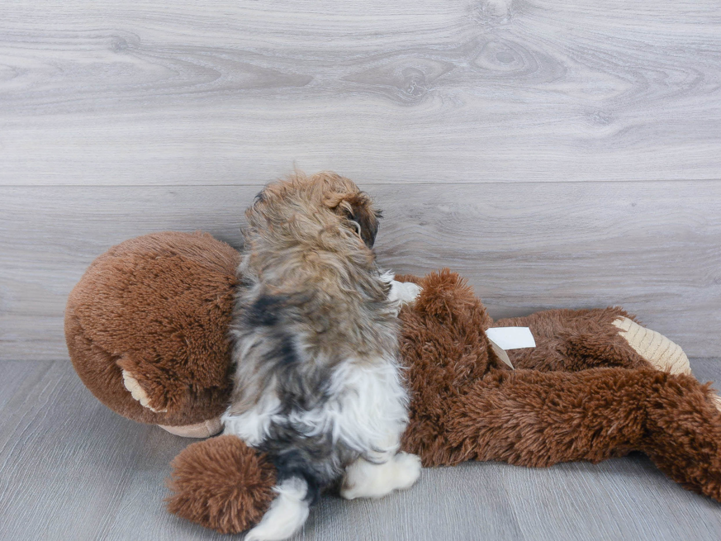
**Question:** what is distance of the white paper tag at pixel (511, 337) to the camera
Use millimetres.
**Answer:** 565mm.

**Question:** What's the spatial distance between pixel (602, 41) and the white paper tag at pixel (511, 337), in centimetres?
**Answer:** 25.9cm.

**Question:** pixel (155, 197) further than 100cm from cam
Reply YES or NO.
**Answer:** NO.

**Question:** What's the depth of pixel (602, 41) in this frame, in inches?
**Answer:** 21.7in.

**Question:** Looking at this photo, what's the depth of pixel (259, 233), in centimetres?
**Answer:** 49.5cm.

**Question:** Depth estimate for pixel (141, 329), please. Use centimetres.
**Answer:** 48.9cm.

